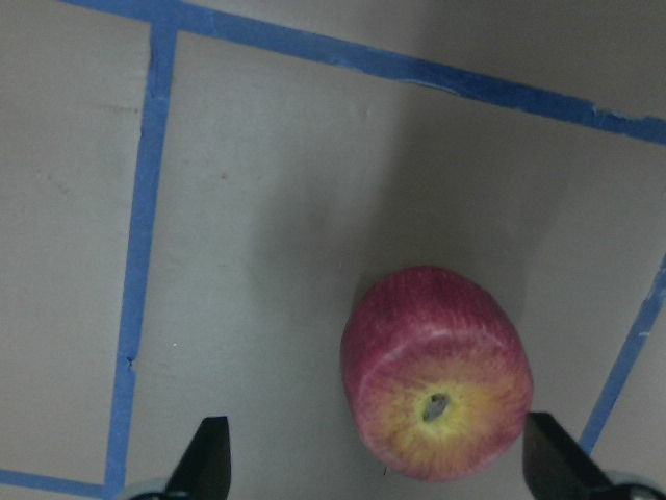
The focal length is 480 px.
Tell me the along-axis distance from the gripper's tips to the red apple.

That'd be 0.9 centimeters.

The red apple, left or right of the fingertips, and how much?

Just about 2.3 centimeters right.

